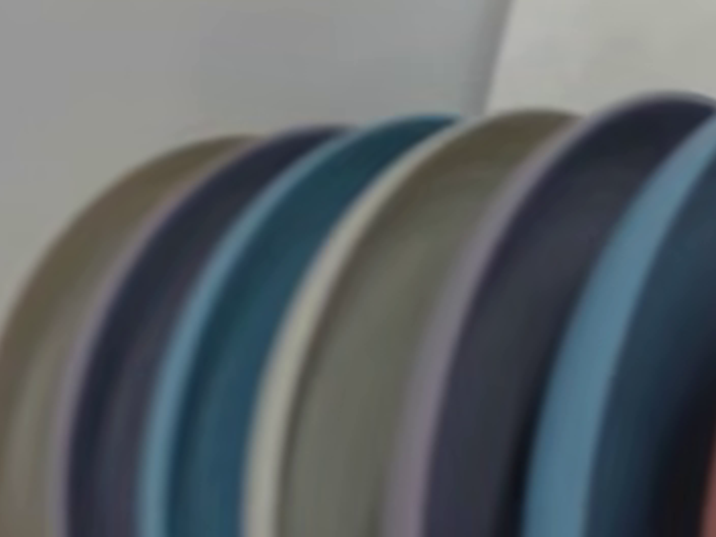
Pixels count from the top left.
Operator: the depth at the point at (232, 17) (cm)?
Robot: about 42.1 centimetres
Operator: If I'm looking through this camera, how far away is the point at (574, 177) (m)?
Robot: about 0.263 metres
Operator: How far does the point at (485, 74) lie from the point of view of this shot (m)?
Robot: about 0.506 metres
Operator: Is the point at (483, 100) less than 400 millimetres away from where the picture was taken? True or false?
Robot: false
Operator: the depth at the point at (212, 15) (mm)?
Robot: about 416 millimetres
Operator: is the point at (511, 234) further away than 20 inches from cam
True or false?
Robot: false
